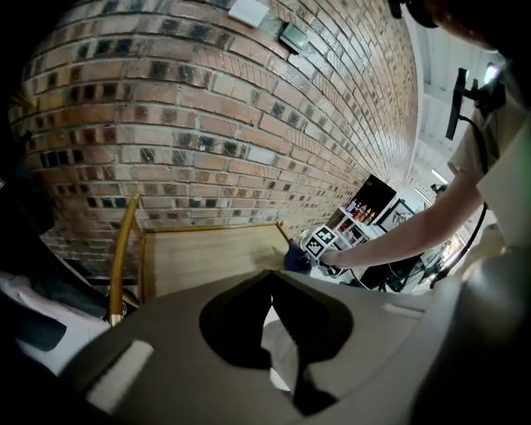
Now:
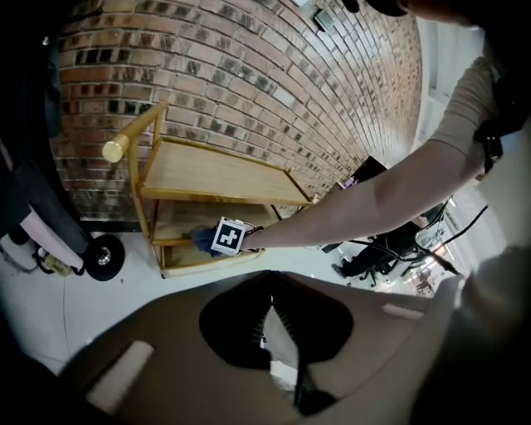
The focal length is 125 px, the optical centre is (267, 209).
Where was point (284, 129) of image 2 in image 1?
[270, 185]
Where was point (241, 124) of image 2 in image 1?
[221, 195]
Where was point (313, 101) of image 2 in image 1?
[297, 148]
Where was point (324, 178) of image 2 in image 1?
[324, 210]
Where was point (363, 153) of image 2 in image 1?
[364, 174]
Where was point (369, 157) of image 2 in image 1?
[371, 175]
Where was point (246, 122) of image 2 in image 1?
[225, 192]
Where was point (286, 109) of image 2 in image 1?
[267, 166]
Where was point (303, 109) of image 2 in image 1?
[287, 161]
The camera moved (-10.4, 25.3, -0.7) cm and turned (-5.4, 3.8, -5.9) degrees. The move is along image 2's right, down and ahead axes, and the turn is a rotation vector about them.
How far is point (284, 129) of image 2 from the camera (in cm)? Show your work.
In image 1: (270, 185)
Lens distortion: too large to triangulate
Depth by eye ≈ 59.8 cm
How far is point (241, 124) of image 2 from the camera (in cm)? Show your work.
In image 1: (221, 195)
Lens distortion: too large to triangulate
Depth by eye ≈ 49.4 cm
